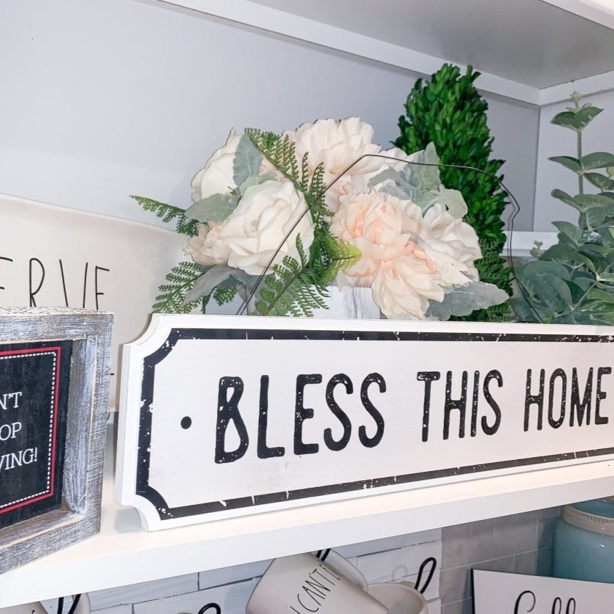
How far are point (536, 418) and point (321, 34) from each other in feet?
1.80

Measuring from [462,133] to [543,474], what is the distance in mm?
419

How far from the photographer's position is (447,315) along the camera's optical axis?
60cm

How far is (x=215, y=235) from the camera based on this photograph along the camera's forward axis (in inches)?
22.3

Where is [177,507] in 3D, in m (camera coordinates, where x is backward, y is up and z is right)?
(-0.40, -0.13, -0.09)

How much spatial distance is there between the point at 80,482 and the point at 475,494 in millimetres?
322

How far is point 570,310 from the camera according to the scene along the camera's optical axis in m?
0.70

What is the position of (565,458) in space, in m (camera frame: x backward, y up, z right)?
(-0.61, -0.15, 0.26)

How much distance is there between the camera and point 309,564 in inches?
28.1

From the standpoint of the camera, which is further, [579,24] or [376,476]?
[579,24]

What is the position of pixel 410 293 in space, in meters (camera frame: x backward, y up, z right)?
(-0.53, 0.01, 0.09)

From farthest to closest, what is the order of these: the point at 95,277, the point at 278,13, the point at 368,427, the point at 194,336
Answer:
the point at 278,13, the point at 95,277, the point at 368,427, the point at 194,336

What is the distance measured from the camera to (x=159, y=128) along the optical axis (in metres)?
0.73

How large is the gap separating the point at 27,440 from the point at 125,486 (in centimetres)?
7

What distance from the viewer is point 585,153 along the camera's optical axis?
3.29 ft

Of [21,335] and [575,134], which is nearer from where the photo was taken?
[21,335]

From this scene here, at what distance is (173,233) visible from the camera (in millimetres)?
676

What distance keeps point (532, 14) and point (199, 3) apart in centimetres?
41

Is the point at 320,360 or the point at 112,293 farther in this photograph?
the point at 112,293

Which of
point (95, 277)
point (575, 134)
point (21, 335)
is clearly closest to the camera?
point (21, 335)

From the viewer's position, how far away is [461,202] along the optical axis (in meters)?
0.61

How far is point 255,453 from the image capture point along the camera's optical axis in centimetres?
43

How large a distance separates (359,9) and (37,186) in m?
0.44
